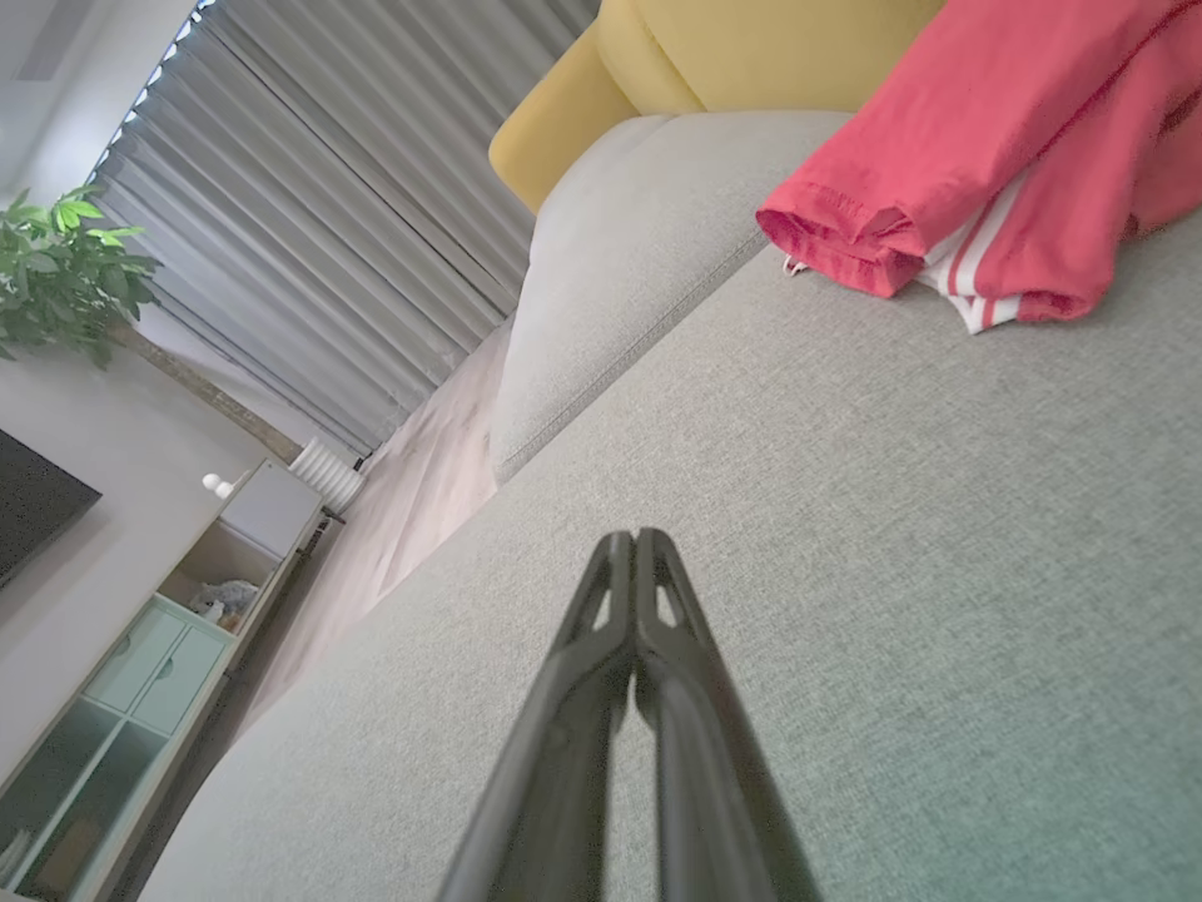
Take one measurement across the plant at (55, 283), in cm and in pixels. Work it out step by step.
Real size ≈ 72.5 cm
Opposite edges: (1, 357), (97, 227)
Apparent size = √((97 − 1)² + (357 − 227)²) = 162 px
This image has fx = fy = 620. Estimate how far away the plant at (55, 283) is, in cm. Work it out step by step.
Distance from the camera = focal length × real size / apparent size = 620 × 72.5 / 162 = 277.5 cm
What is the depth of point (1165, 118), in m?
0.17
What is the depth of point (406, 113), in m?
3.16
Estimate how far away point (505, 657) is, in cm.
28.7
